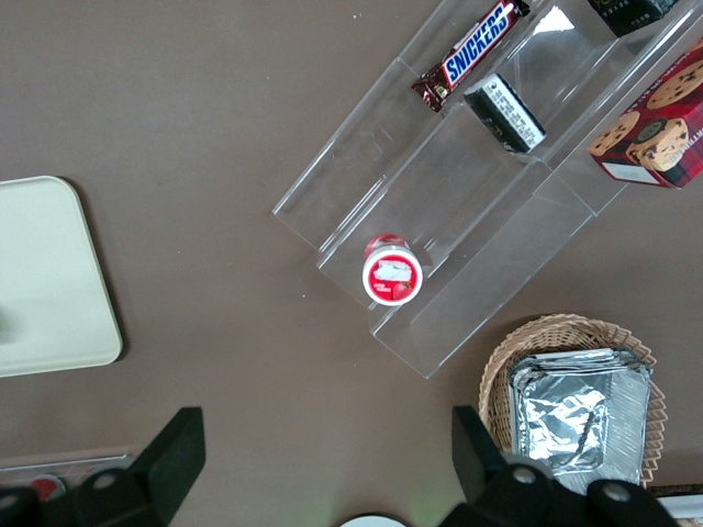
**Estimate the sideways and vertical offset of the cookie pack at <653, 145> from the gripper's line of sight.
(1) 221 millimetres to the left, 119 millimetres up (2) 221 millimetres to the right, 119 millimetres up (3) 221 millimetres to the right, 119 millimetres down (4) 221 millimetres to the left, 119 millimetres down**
2

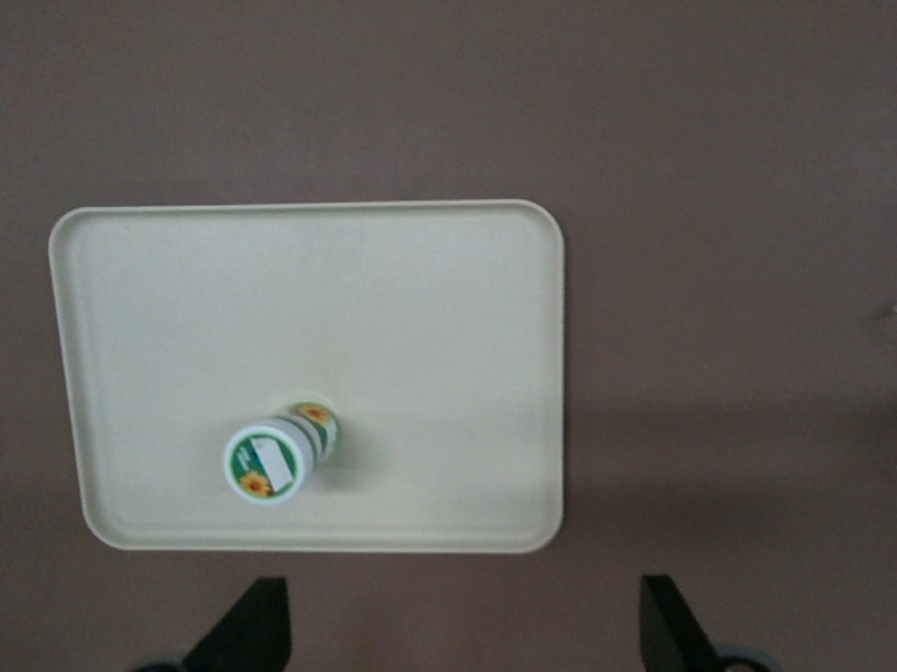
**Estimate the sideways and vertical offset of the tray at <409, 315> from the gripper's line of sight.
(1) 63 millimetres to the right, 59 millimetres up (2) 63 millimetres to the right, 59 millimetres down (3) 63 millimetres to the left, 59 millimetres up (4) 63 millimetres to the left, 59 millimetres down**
3

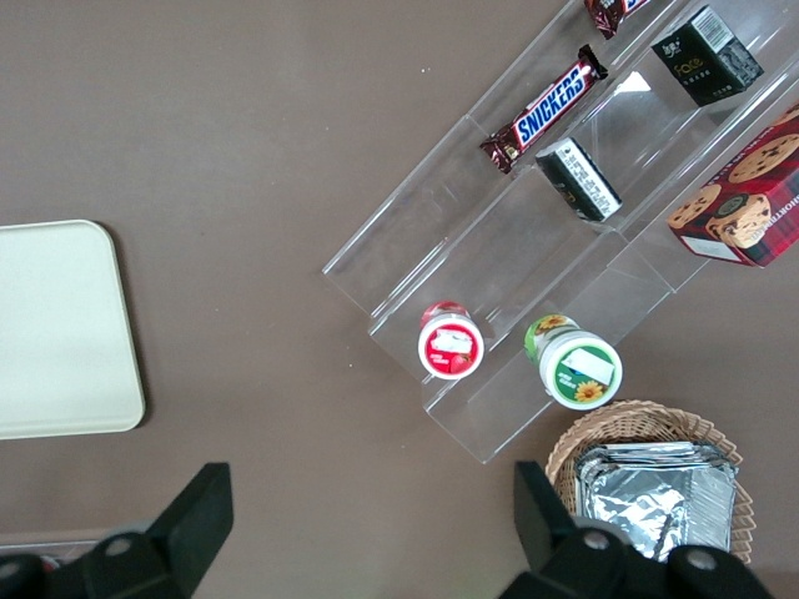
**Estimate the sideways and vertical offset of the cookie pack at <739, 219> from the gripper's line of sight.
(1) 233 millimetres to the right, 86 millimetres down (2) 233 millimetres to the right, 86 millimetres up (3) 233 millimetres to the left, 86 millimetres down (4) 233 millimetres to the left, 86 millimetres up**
2

